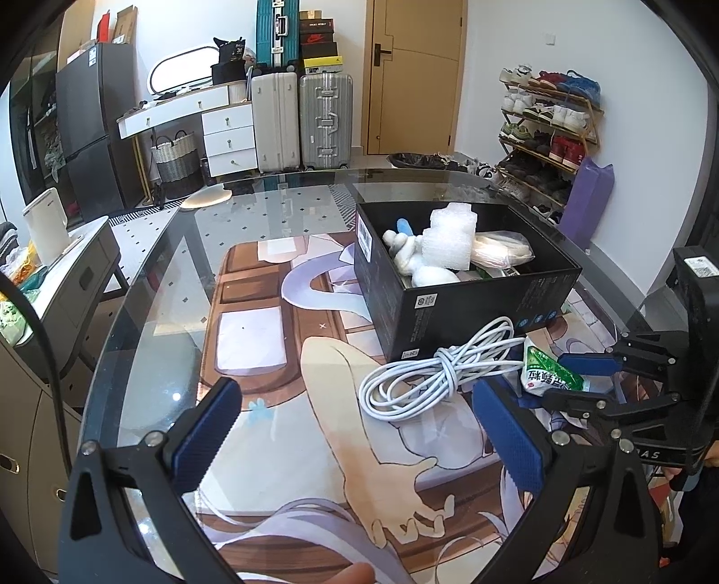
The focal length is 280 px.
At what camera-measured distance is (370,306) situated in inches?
8.98

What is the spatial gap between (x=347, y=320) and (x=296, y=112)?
1765mm

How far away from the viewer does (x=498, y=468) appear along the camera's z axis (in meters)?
0.137

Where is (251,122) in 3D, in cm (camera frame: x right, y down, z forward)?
(-69.0, -113.7, 142.3)

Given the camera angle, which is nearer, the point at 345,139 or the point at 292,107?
the point at 292,107

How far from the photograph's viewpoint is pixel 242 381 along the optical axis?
0.593ft

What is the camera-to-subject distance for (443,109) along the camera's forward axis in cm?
203.8

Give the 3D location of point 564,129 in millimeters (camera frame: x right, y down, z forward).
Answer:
(1092, -901, 944)

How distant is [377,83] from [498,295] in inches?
94.73

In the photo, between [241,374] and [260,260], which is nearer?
[241,374]

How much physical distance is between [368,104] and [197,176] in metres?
1.492

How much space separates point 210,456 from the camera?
71mm

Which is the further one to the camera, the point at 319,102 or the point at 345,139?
the point at 345,139

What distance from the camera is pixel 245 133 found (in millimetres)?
1459

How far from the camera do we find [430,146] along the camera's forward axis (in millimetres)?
2296

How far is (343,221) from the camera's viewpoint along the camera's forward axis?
0.368 meters

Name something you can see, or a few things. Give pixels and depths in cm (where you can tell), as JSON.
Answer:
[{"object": "coiled white cable", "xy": [432, 373]}, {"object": "shoe rack", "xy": [548, 130], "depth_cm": 117.1}, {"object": "packet", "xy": [548, 371], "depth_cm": 16.4}, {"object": "side table", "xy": [68, 270]}, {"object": "white plush toy", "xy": [411, 256], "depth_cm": 21.3}, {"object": "black box", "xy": [472, 310], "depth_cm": 17.4}]
